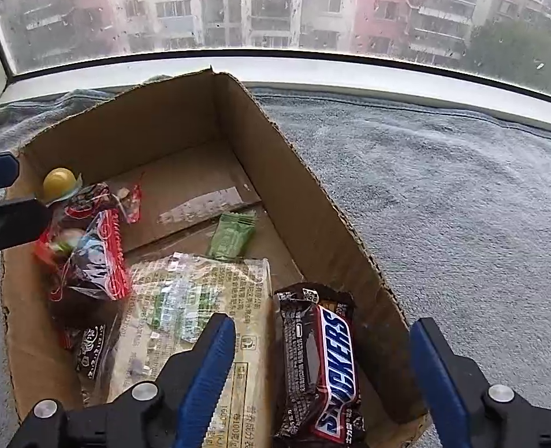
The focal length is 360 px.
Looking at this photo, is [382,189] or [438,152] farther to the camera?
[438,152]

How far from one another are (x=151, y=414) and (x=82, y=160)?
0.22m

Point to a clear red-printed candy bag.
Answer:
(89, 248)

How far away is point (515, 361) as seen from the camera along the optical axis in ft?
0.56

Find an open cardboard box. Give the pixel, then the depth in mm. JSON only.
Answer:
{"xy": [335, 219], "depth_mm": 164}

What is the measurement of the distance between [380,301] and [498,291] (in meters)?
0.12

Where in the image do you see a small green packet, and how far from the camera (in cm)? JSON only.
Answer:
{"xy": [232, 234], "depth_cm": 22.2}

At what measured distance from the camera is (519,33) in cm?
26.1

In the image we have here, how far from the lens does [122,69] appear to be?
1.083ft

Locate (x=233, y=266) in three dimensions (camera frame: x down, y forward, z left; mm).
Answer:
(20, 169, 20)

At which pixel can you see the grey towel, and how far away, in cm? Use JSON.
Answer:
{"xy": [520, 243], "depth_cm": 22.1}

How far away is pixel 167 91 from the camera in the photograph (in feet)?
0.77

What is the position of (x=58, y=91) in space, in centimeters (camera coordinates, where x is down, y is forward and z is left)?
(-14.7, 32.7, 24.9)

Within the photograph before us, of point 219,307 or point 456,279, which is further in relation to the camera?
point 456,279

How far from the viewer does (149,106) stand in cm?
23.7

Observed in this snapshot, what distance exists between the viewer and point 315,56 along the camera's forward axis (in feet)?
1.07

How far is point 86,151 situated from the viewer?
9.23 inches

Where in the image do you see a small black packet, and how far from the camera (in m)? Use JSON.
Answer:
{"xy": [89, 347], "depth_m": 0.155}

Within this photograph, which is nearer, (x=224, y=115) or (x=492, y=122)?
(x=224, y=115)

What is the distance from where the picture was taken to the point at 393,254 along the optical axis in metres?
0.22

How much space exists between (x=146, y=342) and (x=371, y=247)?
0.15 m

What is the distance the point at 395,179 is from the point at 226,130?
0.442 feet

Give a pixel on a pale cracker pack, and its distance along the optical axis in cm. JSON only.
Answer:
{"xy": [248, 377], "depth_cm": 13.4}
